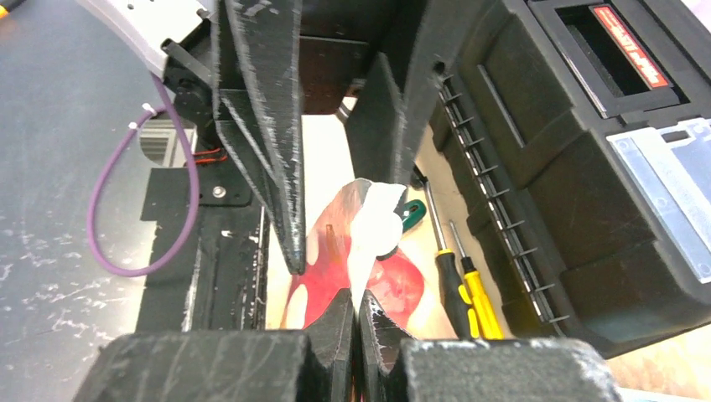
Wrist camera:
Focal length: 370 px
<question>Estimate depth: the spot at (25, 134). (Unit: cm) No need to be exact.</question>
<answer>Along the camera's viewing axis, the spot at (25, 134) is 42 centimetres out.</answer>
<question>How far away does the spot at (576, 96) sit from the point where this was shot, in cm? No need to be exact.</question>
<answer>The distance from the camera to the spot at (576, 96) comes out to 26 centimetres.</answer>
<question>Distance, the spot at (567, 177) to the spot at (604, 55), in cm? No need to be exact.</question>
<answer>In the real scene, the spot at (567, 177) and the spot at (604, 55) are separated by 12 centimetres, point to point.</answer>
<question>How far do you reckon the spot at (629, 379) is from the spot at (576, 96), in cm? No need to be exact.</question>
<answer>Taking depth into account, the spot at (629, 379) and the spot at (576, 96) are 31 centimetres apart.</answer>
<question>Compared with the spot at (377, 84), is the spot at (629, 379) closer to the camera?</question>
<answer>No</answer>
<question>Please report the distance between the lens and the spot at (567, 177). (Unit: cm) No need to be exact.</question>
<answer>The estimated depth of the spot at (567, 177) from the camera is 26 centimetres.</answer>
